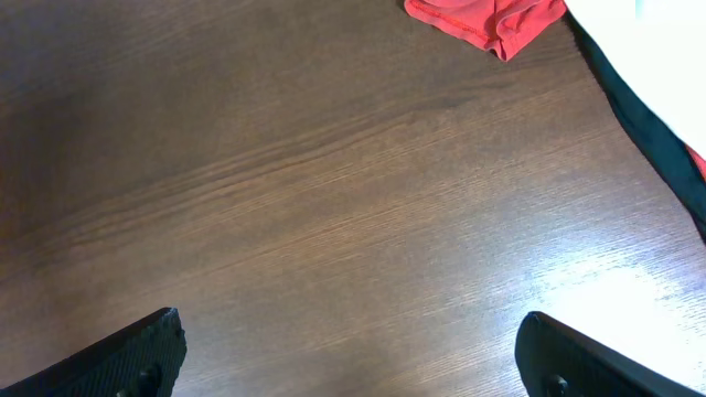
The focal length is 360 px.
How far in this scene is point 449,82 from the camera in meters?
0.354

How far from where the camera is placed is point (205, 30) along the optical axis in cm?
37.8

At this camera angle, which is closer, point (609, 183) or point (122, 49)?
point (609, 183)

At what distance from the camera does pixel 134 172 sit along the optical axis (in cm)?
37.7

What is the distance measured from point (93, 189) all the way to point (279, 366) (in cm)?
27.3

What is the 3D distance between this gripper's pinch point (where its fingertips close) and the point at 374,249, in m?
0.261

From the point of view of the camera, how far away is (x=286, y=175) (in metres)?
0.364

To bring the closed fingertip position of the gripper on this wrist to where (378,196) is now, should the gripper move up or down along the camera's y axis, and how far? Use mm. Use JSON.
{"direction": "up", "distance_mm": 35}

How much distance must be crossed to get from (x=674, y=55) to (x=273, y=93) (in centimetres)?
38.2

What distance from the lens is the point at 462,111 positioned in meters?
0.352

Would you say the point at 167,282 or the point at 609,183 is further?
the point at 167,282

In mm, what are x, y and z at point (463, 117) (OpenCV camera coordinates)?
(112, -79, 352)

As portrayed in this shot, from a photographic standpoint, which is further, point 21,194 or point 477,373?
point 21,194

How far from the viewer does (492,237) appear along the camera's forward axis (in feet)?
1.132

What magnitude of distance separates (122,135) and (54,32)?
0.143 metres

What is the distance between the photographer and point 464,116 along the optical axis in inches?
13.85

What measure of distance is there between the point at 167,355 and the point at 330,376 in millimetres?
300

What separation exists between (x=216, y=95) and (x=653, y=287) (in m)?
0.466

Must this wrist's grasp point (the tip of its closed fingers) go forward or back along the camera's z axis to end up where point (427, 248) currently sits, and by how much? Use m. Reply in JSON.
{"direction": "forward", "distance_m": 0.255}

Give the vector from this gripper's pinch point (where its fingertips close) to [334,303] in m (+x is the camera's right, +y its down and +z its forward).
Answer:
(-0.015, 0.071, 0.260)

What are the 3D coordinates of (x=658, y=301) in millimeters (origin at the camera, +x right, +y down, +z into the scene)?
(288, 97, 331)

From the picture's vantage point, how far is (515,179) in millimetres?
346

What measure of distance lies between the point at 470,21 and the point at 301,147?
0.208m

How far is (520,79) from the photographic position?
0.349 meters

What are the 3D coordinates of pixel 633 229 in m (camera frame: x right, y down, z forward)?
(0.269, 0.031, 0.335)
